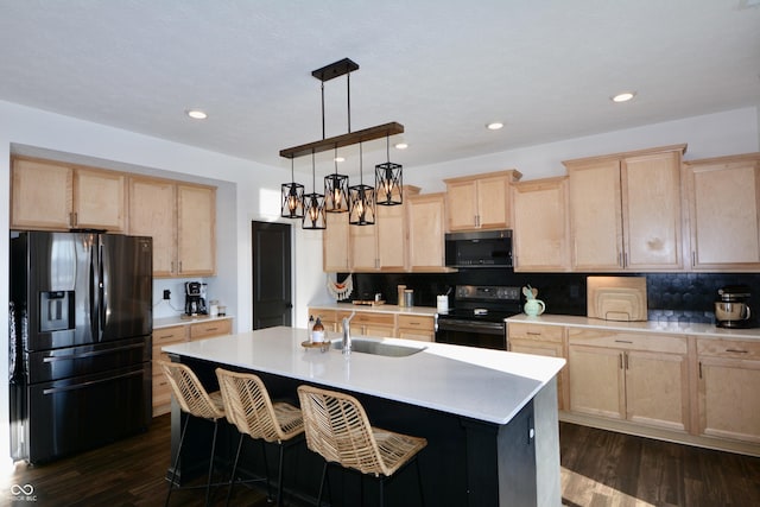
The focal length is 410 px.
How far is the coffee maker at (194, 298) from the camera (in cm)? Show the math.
Edges: (196, 281), (196, 315)
Real span: about 39.0 cm
Span in pixels = 315 - 281 = 34 px
Distance from the camera = focal length * real span / span in pixels = 410 * 39.0 / 34 = 470.3 cm
